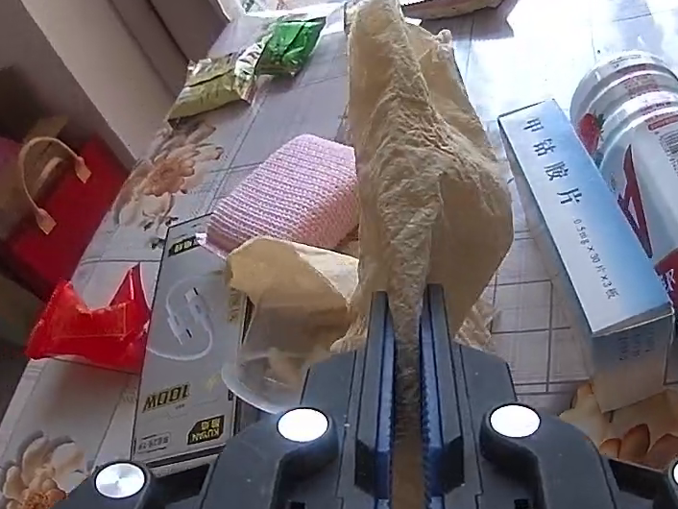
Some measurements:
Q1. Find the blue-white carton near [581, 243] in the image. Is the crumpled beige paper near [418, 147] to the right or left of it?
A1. Left.

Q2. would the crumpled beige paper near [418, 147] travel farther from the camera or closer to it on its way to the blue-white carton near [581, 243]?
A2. Farther.

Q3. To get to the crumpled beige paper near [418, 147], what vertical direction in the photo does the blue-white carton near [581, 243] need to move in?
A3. Up.

